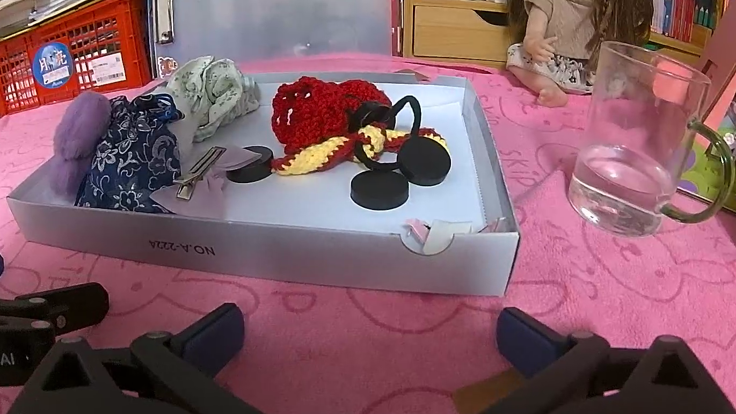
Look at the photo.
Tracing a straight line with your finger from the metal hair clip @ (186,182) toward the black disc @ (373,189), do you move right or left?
Right.
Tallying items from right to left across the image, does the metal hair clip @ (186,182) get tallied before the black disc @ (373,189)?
No.
